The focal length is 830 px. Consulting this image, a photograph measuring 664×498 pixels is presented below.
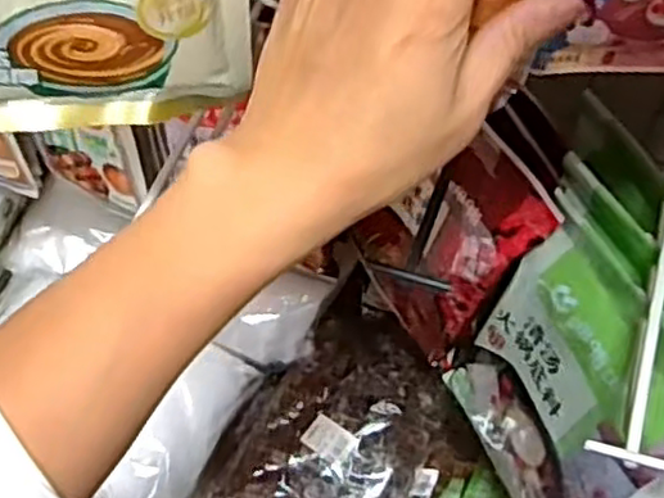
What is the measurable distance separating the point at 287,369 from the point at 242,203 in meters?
0.456

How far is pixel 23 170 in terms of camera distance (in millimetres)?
639

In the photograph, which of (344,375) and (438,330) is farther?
(344,375)

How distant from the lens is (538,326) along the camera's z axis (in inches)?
20.47

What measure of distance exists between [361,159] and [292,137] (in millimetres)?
26

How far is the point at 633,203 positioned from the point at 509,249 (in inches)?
2.94

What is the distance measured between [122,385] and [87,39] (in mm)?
131

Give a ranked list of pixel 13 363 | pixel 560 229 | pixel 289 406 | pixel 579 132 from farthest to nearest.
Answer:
pixel 289 406 → pixel 579 132 → pixel 560 229 → pixel 13 363

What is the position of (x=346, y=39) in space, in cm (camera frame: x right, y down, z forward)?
(0.5, -7.2, 28.7)

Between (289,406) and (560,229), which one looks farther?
(289,406)

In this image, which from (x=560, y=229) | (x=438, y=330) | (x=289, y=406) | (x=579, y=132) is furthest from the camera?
(x=289, y=406)

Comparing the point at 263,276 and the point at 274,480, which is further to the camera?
the point at 274,480

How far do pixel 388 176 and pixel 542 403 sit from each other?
282 mm

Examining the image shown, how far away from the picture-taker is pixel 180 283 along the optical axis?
288mm

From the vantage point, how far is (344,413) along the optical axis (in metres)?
0.703

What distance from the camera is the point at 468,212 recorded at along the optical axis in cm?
52.6

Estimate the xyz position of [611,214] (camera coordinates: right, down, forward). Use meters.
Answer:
(0.153, -0.019, 0.470)

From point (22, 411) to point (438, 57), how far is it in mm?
188

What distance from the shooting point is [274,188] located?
29.1cm

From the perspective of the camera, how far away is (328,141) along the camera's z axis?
290 millimetres

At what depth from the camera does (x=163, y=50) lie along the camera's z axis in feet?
1.038

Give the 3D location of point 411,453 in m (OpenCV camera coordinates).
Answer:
(0.066, 0.171, 0.707)

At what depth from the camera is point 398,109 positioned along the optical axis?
0.956 ft
